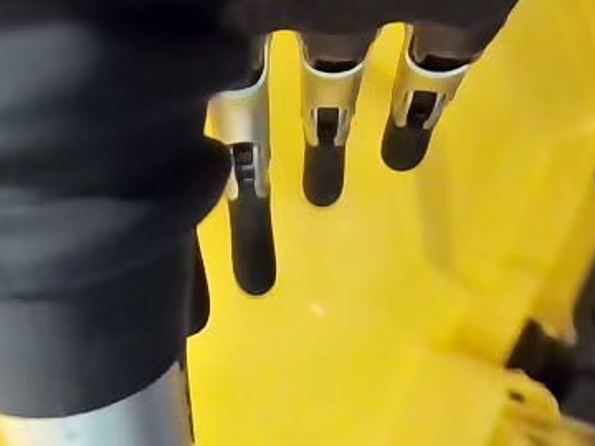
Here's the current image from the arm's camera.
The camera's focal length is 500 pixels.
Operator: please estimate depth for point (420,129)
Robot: 175 millimeters
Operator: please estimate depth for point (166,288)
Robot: 63 millimeters
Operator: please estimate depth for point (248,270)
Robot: 168 millimeters
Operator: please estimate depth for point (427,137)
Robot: 180 millimeters
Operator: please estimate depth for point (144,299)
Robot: 61 millimeters
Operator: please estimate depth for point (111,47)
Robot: 47 millimeters
